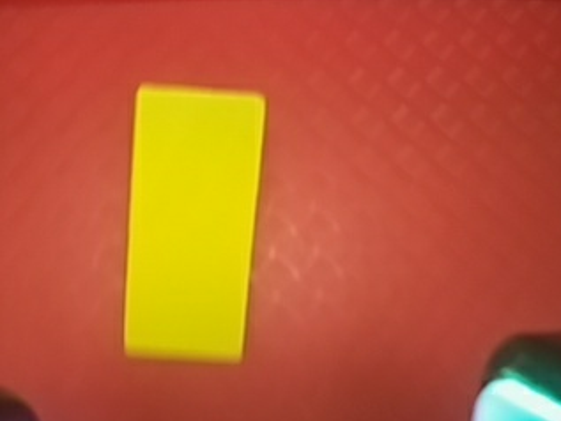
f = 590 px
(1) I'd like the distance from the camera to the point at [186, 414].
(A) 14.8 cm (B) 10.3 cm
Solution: A
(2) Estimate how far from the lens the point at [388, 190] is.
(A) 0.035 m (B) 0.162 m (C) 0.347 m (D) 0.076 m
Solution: B
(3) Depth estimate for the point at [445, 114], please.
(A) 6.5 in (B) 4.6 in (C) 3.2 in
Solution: A
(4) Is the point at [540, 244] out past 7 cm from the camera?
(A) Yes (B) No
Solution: A
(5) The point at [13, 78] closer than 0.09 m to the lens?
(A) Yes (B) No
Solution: B
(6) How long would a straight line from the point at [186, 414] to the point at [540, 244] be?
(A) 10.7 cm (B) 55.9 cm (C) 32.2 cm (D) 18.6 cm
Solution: A
